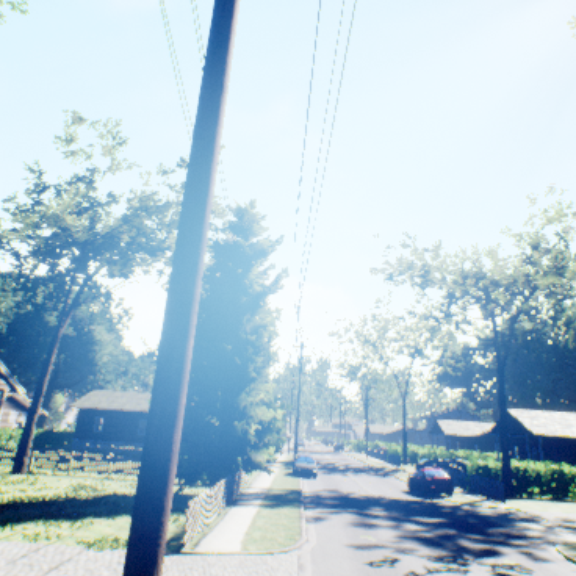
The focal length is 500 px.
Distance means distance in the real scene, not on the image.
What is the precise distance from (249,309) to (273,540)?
14.0 m

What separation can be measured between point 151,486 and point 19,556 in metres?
13.7

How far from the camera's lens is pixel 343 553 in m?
16.3

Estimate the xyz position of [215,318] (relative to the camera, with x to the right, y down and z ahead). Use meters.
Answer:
(-4.21, 1.61, 29.65)

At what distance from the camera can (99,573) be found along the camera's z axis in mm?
12788

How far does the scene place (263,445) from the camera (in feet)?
88.7

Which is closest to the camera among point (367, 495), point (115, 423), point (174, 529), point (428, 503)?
point (174, 529)

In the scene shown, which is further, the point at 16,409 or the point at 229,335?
the point at 16,409

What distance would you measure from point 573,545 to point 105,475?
1070 inches

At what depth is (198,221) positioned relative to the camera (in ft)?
11.2

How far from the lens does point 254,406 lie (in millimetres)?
26959

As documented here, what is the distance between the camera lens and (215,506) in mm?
20780

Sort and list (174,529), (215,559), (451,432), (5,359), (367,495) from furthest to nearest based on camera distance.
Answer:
(451,432) → (5,359) → (367,495) → (174,529) → (215,559)

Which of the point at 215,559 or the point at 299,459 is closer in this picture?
the point at 215,559

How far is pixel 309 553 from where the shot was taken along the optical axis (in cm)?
1605

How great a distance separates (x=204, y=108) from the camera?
12.0ft

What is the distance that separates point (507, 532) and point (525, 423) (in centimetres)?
2669

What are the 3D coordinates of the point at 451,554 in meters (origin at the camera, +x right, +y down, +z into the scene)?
(5.34, 8.55, 17.11)

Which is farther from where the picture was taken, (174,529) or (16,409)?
(16,409)

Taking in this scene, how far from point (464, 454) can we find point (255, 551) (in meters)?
64.4

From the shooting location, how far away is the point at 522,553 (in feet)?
59.1

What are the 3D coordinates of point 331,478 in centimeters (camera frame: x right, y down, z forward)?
(360, 1534, 4286)

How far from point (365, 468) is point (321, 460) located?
1134 centimetres
